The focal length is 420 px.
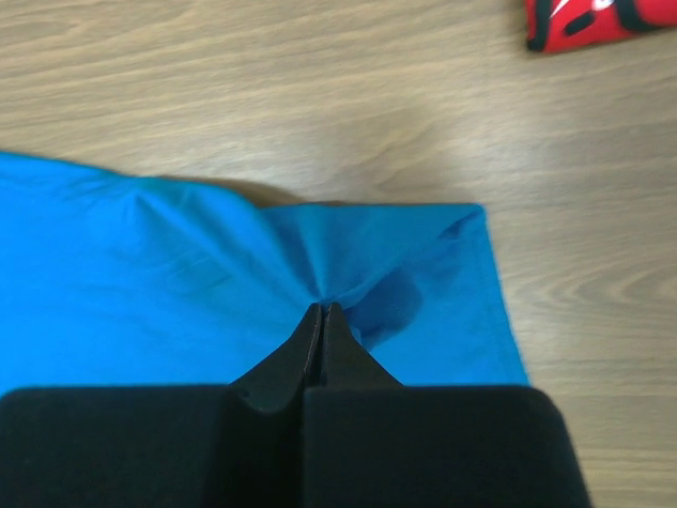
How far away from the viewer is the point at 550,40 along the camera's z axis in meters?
0.167

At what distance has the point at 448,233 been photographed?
0.678 ft

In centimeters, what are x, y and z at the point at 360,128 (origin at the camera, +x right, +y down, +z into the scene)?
(1.1, -6.2, 20.8)

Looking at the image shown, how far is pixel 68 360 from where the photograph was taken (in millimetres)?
270

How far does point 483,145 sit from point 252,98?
0.117m

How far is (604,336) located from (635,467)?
0.078 m

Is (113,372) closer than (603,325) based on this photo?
No

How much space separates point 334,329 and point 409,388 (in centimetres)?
8.2

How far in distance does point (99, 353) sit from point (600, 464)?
11.83 inches

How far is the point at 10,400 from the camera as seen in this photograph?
3.4cm

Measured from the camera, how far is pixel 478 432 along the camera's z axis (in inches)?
1.24

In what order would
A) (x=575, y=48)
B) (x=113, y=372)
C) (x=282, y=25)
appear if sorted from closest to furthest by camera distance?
(x=575, y=48) < (x=282, y=25) < (x=113, y=372)

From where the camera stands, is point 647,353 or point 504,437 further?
point 647,353

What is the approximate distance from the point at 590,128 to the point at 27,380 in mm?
364

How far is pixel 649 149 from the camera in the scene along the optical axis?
0.612 ft

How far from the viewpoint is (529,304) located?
8.31 inches

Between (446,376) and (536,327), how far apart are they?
5.3 centimetres

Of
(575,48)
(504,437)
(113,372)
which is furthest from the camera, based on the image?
(113,372)

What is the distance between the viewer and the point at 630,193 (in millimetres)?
192

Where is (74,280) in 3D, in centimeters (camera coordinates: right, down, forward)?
(-16.2, 1.6, 25.6)

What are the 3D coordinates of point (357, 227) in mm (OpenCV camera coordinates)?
(10, -13, 211)

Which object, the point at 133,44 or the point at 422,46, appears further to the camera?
the point at 133,44

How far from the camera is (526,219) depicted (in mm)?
203
